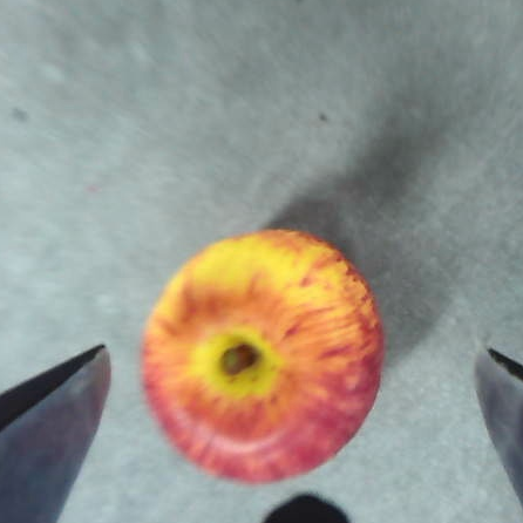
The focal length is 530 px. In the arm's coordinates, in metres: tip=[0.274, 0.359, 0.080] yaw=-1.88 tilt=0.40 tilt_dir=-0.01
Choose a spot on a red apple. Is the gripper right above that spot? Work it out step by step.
Red apple: pixel (262, 354)
Spot straight below the gripper: (300, 356)
Error right in the picture ~ -0.011 m
Error up in the picture ~ 0.000 m
Picture right, in the arm's axes = (cos(yaw), sin(yaw)) = (cos(-1.88), sin(-1.88)) = (-0.304, -0.953)
Picture up, in the arm's axes = (-sin(yaw), cos(yaw)) = (0.953, -0.304)
Move = error right * picture right + error up * picture up = -0.011 * (-0.304, -0.953) + 0.000 * (0.953, -0.304) = (0.003, 0.010) m
Target = tip + move = (0.274, 0.359) + (0.003, 0.010) = (0.277, 0.369) m
Distance to move = sqrt(0.003**2 + 0.010**2) = 0.010 m
Lined up (within 0.02 m)? 0.010 < 0.02, so yes
